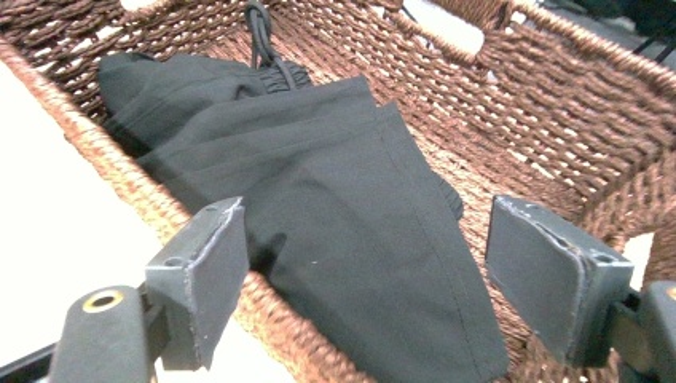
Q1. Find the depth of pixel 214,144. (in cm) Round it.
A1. 21

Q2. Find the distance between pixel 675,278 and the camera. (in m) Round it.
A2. 0.15

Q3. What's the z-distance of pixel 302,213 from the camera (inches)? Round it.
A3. 8

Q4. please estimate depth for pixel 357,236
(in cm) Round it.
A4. 20

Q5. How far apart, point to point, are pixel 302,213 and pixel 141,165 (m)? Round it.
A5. 0.11

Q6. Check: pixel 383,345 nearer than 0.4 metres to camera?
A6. Yes

